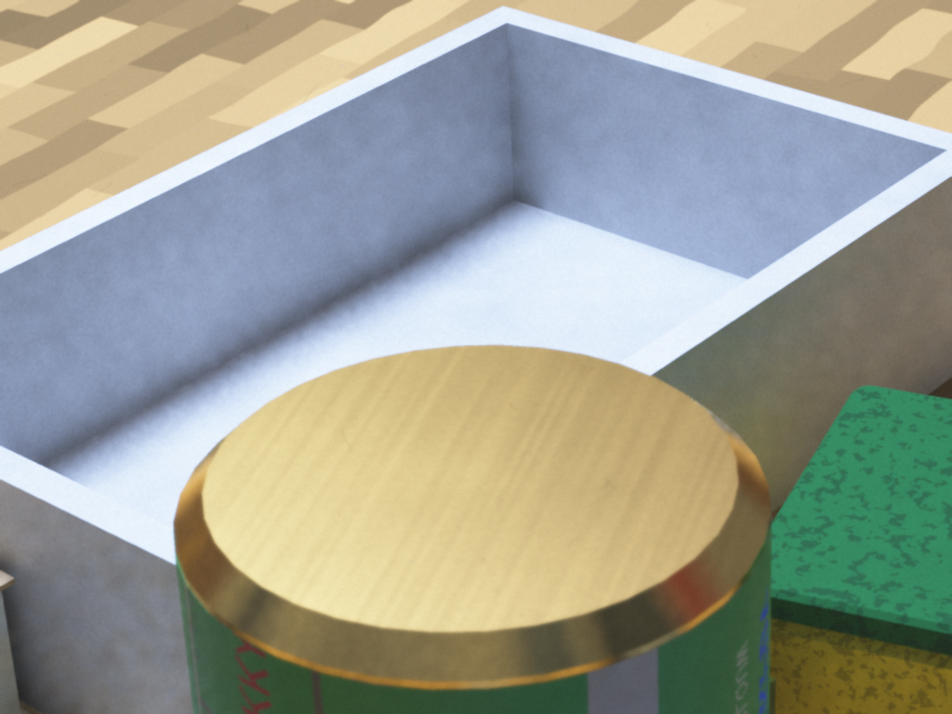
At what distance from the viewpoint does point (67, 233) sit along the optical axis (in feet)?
1.74

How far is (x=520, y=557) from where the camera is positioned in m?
0.31

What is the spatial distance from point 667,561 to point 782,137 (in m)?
0.28

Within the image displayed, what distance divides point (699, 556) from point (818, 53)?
41.8cm

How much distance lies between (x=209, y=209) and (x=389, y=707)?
267 mm

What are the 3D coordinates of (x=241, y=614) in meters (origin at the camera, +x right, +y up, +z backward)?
(-0.027, -0.030, -0.311)

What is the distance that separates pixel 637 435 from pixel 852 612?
11.0 cm

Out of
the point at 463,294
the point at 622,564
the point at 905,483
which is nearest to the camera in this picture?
the point at 622,564

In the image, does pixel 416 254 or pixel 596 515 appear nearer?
pixel 596 515

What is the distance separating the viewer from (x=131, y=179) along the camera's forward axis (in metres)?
0.66

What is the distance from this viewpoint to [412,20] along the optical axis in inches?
29.30

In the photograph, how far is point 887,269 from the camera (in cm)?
52.6

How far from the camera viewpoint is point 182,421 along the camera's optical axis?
55.4 cm

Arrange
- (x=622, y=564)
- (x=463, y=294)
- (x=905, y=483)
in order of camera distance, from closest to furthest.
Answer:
(x=622, y=564) < (x=905, y=483) < (x=463, y=294)

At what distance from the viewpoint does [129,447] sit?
546 millimetres

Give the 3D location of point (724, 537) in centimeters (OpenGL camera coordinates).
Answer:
(2.9, -2.1, -31.7)

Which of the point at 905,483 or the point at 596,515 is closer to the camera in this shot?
the point at 596,515

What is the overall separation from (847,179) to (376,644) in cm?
28.8

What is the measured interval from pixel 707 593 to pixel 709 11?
0.45 metres

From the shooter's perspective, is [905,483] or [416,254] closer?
[905,483]

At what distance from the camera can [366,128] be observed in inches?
23.13

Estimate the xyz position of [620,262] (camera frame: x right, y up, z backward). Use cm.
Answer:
(3.3, 2.1, -60.7)

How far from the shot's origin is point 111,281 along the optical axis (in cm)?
54.1
